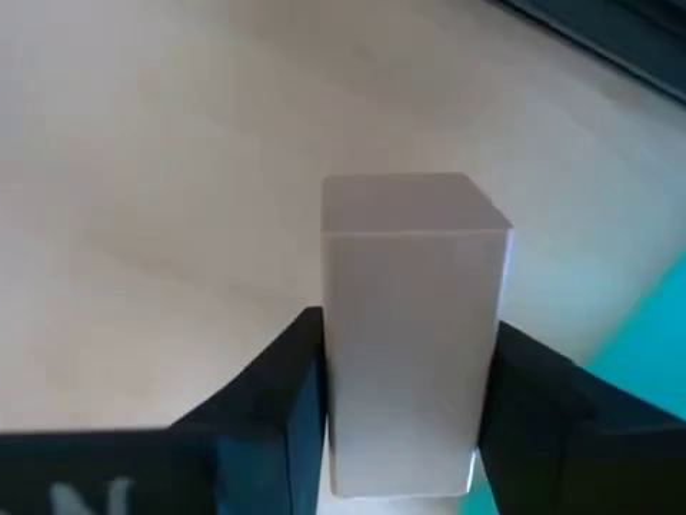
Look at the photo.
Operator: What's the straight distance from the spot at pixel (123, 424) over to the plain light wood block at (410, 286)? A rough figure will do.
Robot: 5 in
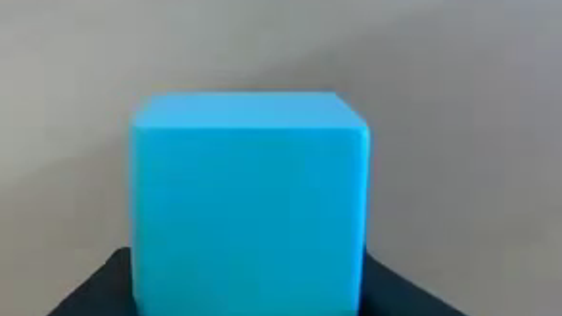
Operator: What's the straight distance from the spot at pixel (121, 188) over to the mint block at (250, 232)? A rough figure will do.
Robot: 2 in
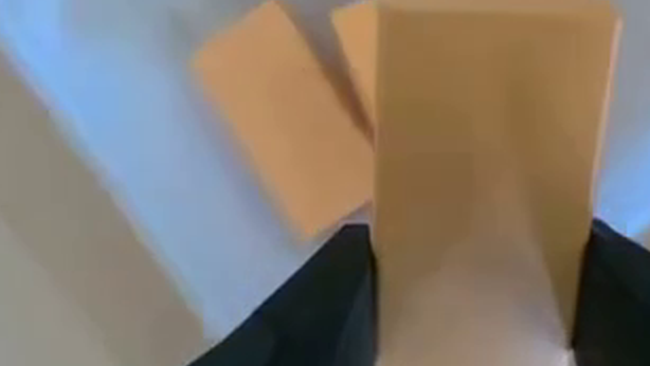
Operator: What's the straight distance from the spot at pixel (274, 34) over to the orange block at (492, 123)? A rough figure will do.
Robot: 5 in
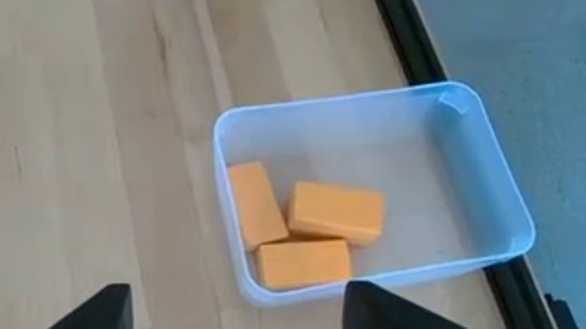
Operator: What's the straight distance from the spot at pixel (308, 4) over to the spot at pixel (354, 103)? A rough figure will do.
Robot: 6 in
